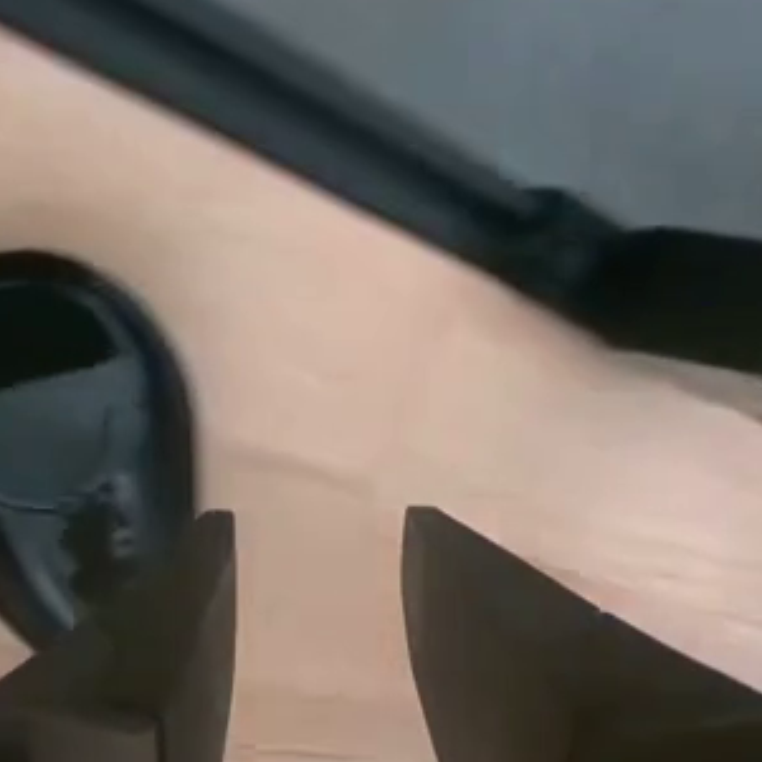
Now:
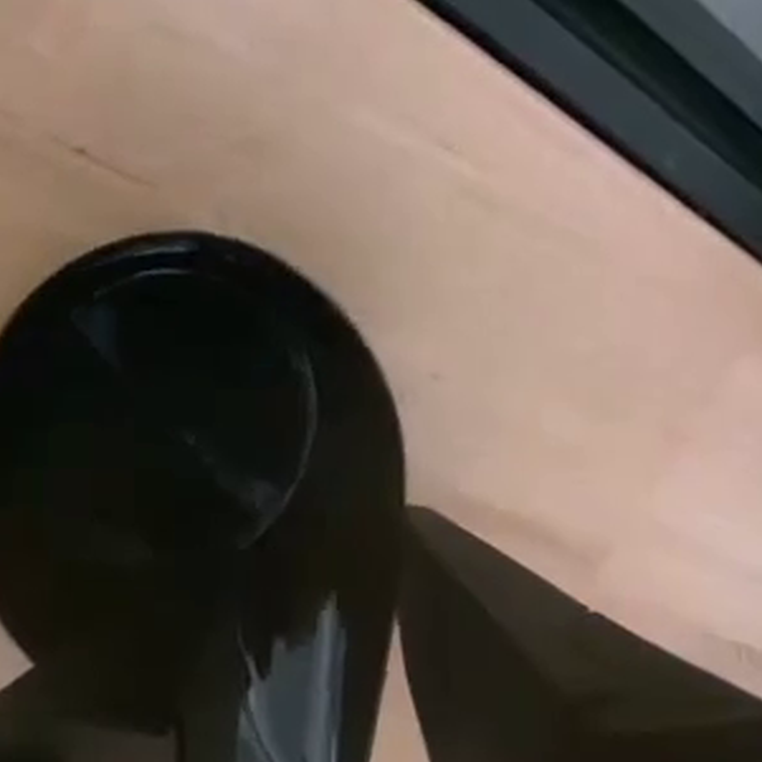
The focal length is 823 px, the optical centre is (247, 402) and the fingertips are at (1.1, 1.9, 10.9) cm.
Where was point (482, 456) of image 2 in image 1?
[249, 410]
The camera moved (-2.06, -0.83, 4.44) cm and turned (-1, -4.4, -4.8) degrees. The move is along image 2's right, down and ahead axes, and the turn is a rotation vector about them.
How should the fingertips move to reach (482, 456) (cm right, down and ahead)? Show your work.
In image 1: (249, 410)
Lens distortion: small
Corrected for the turn = (249, 410) rotated by (1, 4.4, 4.8) degrees = (312, 398)
Disparity in x = 312 - 482 = -170 px
Pixels from centre = 312 - 247 = 65 px
Depth = (focal length * move right - pixels from centre * move ahead) / disparity = (823 * (-2.06) - 65 * 4.44) / (-170) = (-1695.38 - 288.6) / (-170) = -1983.98 / (-170) = 11.7 cm
Right of the camera = (x - centre x) * depth / focal length = (482 - 247) * 11.7 / 823 = 3.3 cm
Down from the camera = (y - centre y) * depth / focal length = (456 - 402) * 11.7 / 823 = 0.8 cm
Offset = (right, down, depth) - fingertips = (3.3, 0.8, 11.7) - (1.1, 1.9, 10.9) = (2.2, -1.1, 0.8) cm
If I closed now, would that point be between the fingertips? maybe
